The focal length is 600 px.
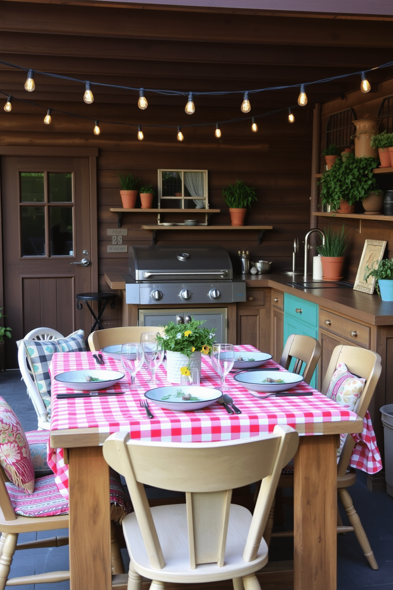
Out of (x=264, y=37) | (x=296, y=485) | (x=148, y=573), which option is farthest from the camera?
(x=264, y=37)

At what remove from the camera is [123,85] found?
14.6 feet

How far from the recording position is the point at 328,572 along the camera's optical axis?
6.13ft

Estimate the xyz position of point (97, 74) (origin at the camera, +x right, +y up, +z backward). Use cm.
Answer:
(-69, 154, -421)

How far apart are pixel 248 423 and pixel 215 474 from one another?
0.38m

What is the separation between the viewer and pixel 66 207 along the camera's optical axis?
5.34 meters

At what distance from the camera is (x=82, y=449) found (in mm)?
1720

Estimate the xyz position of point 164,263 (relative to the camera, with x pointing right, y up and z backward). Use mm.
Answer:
(-245, 239, -4633)

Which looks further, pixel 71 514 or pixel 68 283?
pixel 68 283

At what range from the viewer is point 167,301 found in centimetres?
454

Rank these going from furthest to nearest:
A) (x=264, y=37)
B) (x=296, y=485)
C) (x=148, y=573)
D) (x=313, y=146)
(x=313, y=146) > (x=264, y=37) > (x=296, y=485) > (x=148, y=573)

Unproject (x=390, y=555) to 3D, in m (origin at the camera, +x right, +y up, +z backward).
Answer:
(0.78, -1.05, -2.44)

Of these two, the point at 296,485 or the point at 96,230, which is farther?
the point at 96,230

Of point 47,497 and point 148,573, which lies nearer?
point 148,573

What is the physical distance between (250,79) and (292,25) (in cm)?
97

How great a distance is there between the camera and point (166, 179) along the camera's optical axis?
211 inches

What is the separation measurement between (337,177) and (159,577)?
3.23 m

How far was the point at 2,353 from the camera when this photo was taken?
208 inches

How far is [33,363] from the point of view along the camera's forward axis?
2.76m

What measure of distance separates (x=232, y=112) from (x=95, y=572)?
4359 mm

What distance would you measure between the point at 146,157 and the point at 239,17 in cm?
231

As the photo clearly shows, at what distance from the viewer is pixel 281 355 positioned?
15.5 feet

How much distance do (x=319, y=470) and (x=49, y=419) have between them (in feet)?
4.67
